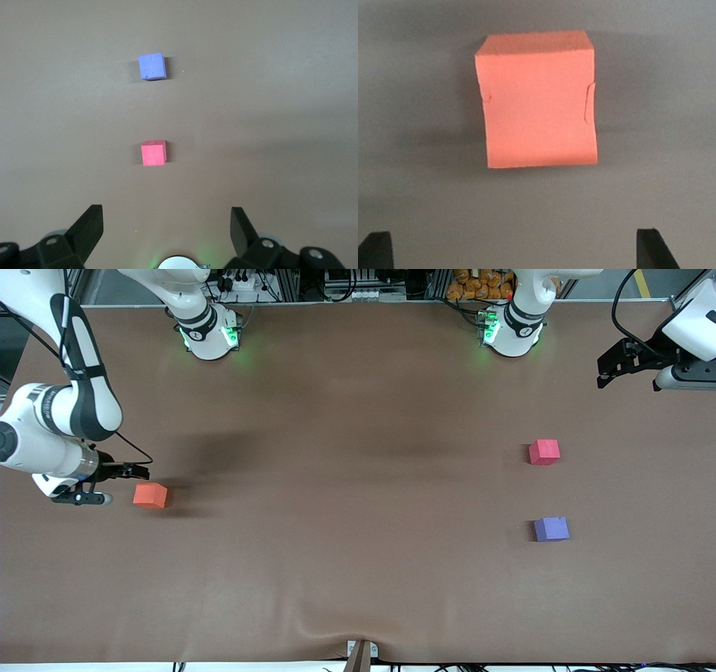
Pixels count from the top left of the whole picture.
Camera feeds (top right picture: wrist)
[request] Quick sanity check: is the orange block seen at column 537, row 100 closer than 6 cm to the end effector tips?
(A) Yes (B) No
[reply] (B)
